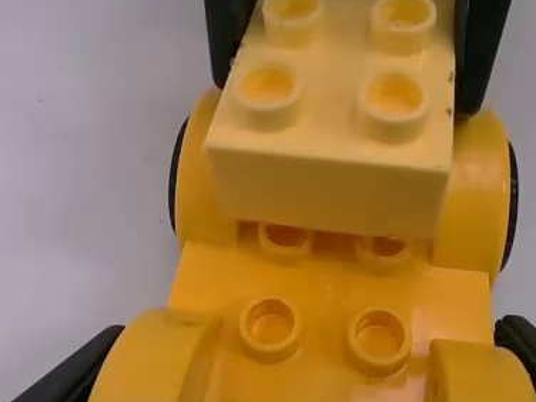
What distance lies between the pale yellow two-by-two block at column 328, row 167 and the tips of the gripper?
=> 3.8 centimetres
